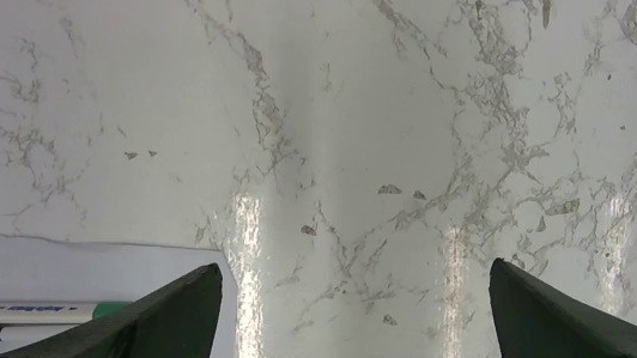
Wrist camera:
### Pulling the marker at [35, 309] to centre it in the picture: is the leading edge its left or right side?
right

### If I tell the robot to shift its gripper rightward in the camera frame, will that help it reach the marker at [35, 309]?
no

